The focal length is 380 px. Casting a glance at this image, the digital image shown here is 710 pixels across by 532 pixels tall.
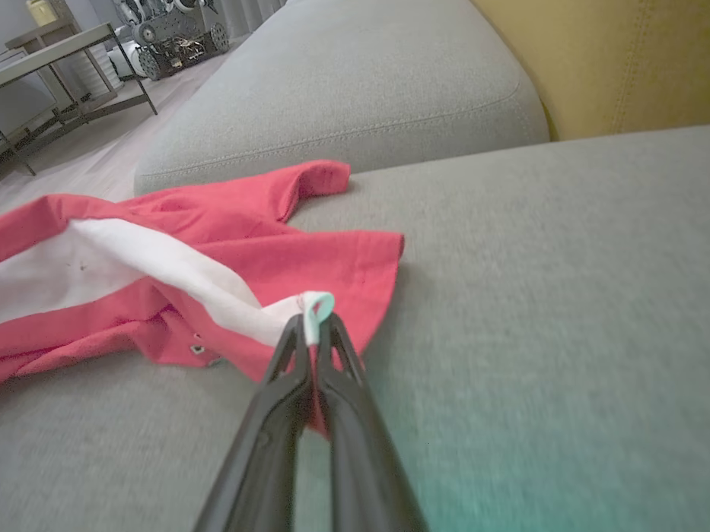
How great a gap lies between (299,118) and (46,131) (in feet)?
8.88

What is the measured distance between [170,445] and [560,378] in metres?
0.14

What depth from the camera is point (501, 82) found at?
17.90 inches

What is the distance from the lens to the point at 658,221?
184 mm

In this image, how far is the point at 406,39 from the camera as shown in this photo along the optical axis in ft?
1.84

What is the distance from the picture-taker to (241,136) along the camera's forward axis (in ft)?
1.58

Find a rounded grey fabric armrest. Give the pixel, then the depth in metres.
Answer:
[340,90], 0.484 metres

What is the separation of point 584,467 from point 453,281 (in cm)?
8.5

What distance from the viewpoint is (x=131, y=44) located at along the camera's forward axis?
9.256 feet

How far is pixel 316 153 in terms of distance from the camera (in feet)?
1.49

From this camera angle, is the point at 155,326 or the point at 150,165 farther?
the point at 150,165

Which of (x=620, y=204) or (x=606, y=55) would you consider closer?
(x=620, y=204)

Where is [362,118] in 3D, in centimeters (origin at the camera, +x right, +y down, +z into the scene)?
(0.7, -16.9, 45.1)

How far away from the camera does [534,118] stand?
0.45 m

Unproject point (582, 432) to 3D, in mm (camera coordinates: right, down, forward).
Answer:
(69, 51, 118)

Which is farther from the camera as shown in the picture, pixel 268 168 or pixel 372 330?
pixel 268 168

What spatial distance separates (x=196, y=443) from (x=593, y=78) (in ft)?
1.52

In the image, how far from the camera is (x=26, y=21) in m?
2.42
